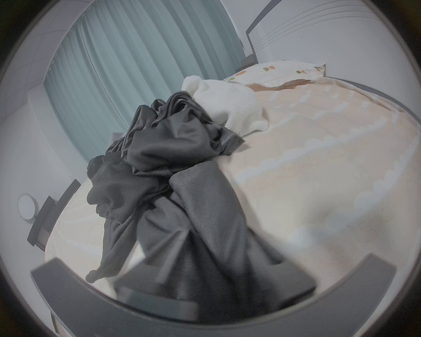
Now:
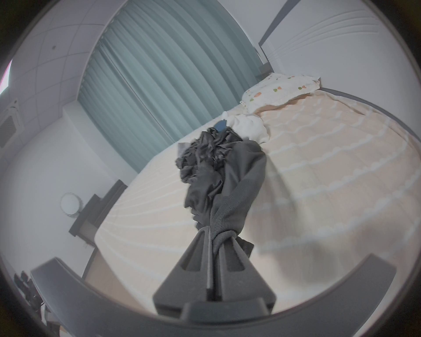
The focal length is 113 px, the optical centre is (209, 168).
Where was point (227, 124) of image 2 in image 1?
[184, 89]
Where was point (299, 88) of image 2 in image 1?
[298, 72]
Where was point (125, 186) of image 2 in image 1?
[82, 187]
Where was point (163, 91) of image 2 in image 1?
[129, 76]
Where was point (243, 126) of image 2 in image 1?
[217, 92]
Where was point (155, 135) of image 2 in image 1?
[114, 128]
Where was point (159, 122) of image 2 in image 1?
[119, 113]
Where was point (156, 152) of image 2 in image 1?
hidden
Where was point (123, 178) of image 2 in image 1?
[79, 178]
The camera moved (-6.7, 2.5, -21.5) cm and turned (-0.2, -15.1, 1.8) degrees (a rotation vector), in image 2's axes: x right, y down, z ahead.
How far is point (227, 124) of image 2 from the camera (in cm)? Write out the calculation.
Same point in image 1: (184, 89)
Lens distortion: too large to triangulate
Estimated depth ≈ 37.7 cm
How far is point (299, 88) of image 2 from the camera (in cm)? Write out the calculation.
Same point in image 1: (298, 72)
Lens distortion: too large to triangulate
Estimated depth ≈ 38.9 cm
